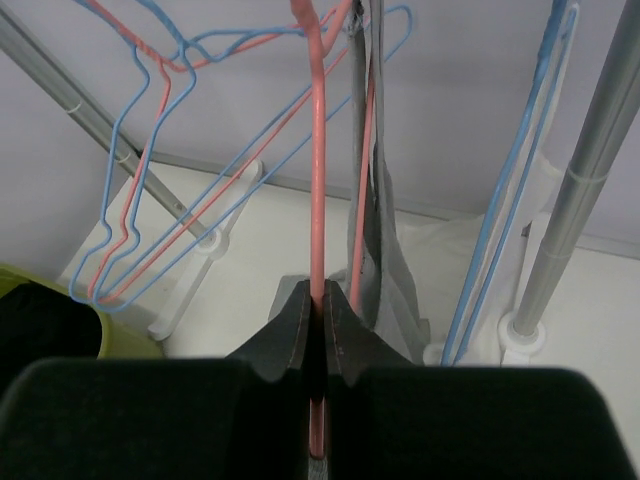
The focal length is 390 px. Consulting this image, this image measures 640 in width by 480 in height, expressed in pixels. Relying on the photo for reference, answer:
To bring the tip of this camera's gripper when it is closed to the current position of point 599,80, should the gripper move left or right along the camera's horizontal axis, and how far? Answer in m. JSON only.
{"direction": "right", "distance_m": 0.133}

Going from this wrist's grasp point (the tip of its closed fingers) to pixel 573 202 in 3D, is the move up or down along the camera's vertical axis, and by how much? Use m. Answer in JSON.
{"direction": "up", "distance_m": 0.044}

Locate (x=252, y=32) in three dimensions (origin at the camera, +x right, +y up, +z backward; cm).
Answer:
(-8.5, 26.3, -48.0)

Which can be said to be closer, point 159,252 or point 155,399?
point 155,399

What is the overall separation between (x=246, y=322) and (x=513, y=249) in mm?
422

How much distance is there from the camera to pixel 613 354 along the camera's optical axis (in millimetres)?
477

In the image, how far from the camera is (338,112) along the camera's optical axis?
0.55 metres

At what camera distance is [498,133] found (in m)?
0.47

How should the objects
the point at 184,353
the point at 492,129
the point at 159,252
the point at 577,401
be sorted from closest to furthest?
the point at 577,401 < the point at 492,129 < the point at 184,353 < the point at 159,252

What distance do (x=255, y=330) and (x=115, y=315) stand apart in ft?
0.92

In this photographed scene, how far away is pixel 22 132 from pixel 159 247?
1.069 ft

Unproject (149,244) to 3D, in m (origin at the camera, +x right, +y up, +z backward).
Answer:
(-0.335, 0.001, -0.758)

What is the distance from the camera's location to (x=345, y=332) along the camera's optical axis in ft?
0.31

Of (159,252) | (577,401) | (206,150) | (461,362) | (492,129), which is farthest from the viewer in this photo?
(206,150)

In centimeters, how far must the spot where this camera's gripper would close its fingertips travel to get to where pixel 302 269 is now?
49.8

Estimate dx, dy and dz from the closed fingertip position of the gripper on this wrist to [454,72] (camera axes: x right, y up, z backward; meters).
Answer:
(0.147, 0.207, -0.275)

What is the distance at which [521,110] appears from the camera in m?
0.43

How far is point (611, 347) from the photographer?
482 millimetres

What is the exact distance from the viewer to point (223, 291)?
0.66 metres

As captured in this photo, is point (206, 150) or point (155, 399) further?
point (206, 150)

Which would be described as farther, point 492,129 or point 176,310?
point 176,310

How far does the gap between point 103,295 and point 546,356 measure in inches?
28.92

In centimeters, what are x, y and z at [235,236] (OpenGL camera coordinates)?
(-15.7, 1.6, -71.4)

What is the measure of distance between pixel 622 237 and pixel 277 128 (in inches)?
20.64

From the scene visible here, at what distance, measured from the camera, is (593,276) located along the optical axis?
0.53 metres

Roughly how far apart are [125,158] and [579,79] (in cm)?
51.6

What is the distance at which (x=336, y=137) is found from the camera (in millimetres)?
596
